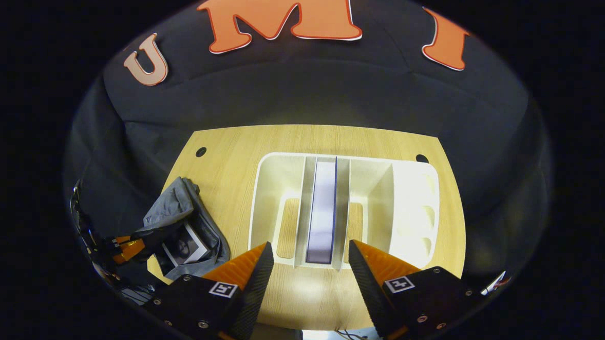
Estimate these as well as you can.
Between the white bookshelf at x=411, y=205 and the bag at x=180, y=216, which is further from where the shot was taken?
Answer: Measured from the camera, the farther of the bag at x=180, y=216 and the white bookshelf at x=411, y=205 is the bag.
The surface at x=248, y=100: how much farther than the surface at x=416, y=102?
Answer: Measured from the camera, the surface at x=248, y=100 sits behind the surface at x=416, y=102 by 11.0cm.
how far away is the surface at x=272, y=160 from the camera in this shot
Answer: The camera is separated from the surface at x=272, y=160 by 30.8cm.
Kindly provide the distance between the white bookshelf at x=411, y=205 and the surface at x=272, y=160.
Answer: In the real scene, the white bookshelf at x=411, y=205 and the surface at x=272, y=160 are separated by 27.3cm, point to point.
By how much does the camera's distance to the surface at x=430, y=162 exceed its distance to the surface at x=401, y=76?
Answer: The extra depth of the surface at x=430, y=162 over the surface at x=401, y=76 is 14.8cm.
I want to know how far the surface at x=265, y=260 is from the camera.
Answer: The distance between the camera and the surface at x=265, y=260 comes out to 11.5cm.
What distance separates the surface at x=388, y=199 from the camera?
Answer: The surface at x=388, y=199 appears at a camera distance of 28.3cm.
